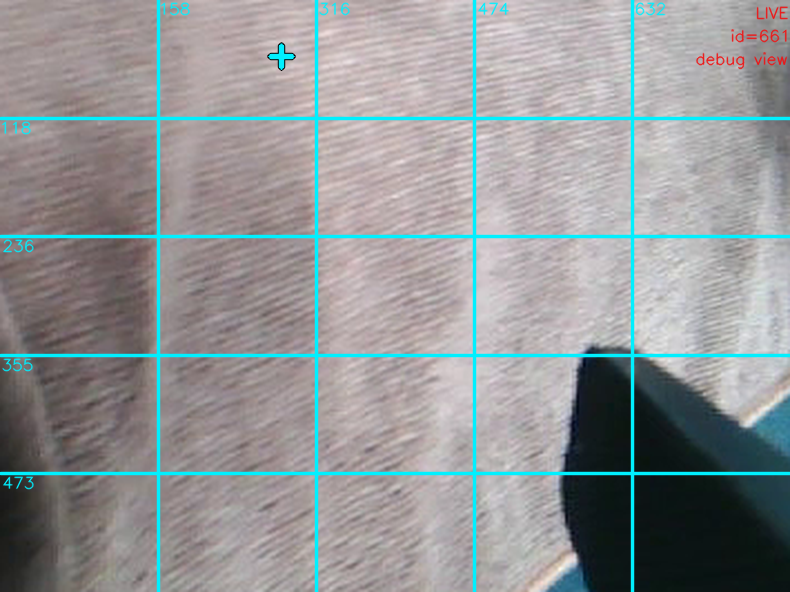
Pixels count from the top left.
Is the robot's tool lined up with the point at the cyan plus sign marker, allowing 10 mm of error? no
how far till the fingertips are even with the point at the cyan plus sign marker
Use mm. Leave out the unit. 60
